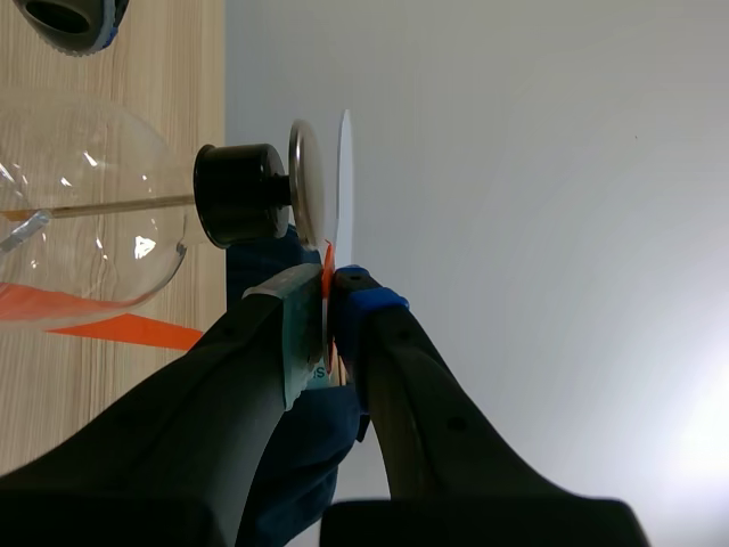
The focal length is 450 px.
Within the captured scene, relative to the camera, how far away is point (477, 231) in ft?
2.913

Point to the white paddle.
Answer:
[344,171]

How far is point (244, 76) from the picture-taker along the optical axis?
2.367ft

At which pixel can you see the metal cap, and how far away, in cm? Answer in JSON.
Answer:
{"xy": [304, 181], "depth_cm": 14.9}

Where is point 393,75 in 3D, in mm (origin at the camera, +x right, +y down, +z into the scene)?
(36, -322, 733)

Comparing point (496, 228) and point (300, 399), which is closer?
point (300, 399)

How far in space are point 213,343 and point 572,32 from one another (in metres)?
0.832

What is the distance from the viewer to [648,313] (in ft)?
3.346

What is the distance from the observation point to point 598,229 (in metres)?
0.901

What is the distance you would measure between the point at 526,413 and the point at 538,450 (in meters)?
0.173

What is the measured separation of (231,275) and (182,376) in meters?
0.464

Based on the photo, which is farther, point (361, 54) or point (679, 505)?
point (679, 505)

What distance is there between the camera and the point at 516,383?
1.113 metres

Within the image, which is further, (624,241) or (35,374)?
(624,241)

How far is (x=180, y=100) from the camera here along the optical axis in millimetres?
414

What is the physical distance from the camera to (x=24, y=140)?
0.224 meters

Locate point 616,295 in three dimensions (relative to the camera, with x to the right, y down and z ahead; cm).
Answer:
(54.8, 5.5, 98.8)

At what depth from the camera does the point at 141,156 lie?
332 millimetres

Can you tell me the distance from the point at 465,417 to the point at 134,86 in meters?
0.369
